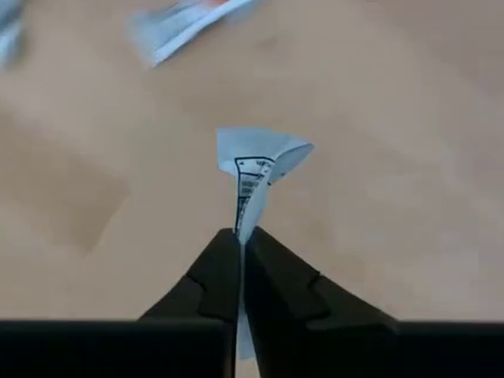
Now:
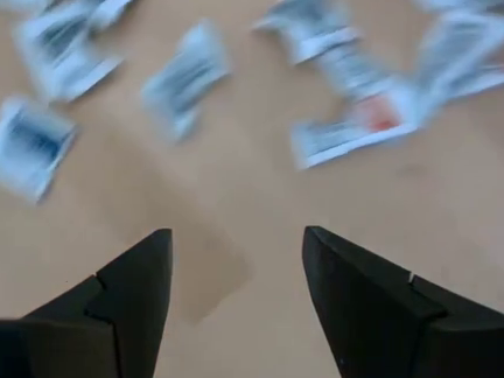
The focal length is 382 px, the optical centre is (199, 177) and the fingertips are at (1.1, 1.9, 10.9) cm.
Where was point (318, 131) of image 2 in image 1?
[159, 18]
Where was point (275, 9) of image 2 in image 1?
out of view
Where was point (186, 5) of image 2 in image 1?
out of view
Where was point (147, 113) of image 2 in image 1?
out of view
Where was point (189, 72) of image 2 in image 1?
out of view
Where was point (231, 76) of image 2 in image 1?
out of view
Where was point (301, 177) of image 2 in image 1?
[153, 77]
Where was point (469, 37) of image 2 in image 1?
out of view
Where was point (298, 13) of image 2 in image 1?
out of view
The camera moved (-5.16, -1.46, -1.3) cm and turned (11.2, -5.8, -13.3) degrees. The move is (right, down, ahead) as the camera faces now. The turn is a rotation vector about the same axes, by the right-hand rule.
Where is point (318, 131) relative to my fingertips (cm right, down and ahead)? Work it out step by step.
In image 1: (159, 18)
Lens distortion: small
Without the rotation = (159, 18) rotated by (-11.2, 5.8, 13.3) degrees = (226, 99)
Parallax in x = 226 − 318 = -92 px
Pixels from centre = 226 − 199 = 27 px
Depth = (focal length × move right − pixels from centre × move ahead) ÷ parallax = (382 × (-5.16) − 27 × (-1.3)) ÷ (-92) = (-1971.12 − (-35.1)) ÷ (-92) = -1936.02 ÷ (-92) = 21.0 cm
Right of the camera = (x − centre x) × depth ÷ focal length = (318 − 199) × 21.0 ÷ 382 = 6.5 cm
Down from the camera = (y − centre y) × depth ÷ focal length = (131 − 177) × 21.0 ÷ 382 = -2.5 cm
From the fingertips = (right, down, depth) − fingertips = (6.5, -2.5, 21.0) − (1.1, 1.9, 10.9) = (5.4, -4.4, 10.1) cm
If I closed now, would that point be between the fingertips? no
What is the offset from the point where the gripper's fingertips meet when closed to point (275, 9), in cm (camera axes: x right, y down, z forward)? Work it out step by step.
In image 1: out of view, so can't triangulate
Depth ≈ 20.2 cm
Right of the camera = (x − centre x) × depth ÷ focal length = (275 − 199) × 20.2 ÷ 382 = 4.0 cm
Down from the camera = (y − centre y) × depth ÷ focal length = (9 − 177) × 20.2 ÷ 382 = -8.9 cm
From the fingertips = (right, down, depth) − fingertips = (4.0, -8.9, 20.2) − (1.1, 1.9, 10.9) = (2.9, -10.8, 9.3) cm
If I closed now, would that point be between the fingertips? no
